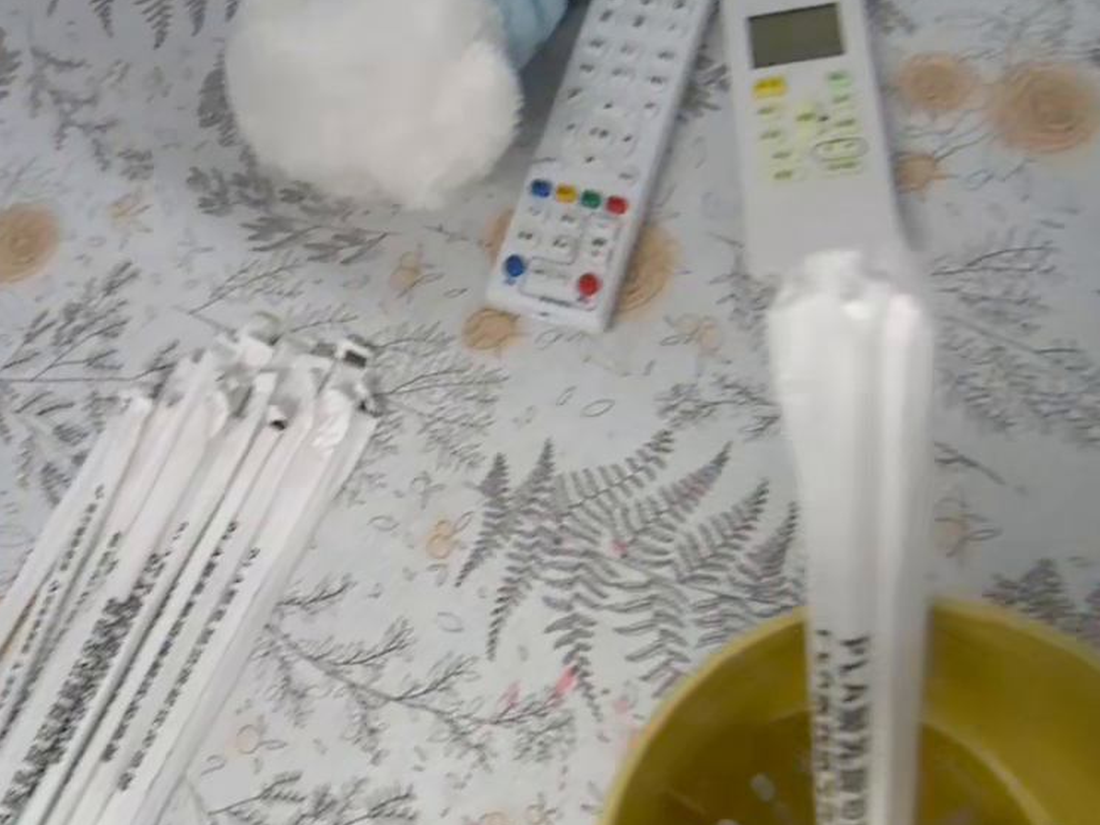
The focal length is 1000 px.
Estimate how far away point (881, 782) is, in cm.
18.8
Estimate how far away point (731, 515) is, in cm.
34.9
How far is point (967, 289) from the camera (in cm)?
36.0
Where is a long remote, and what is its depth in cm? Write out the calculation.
Position in the image: (609, 123)
Opposite edges: (558, 92), (671, 129)
Span in the image = sqrt((671 - 558)**2 + (129 - 92)**2) = 119 px
True span ~ 4.8 cm
Depth = focal length * true span / span in the image = 1000 * 4.8 / 119 = 40.3 cm
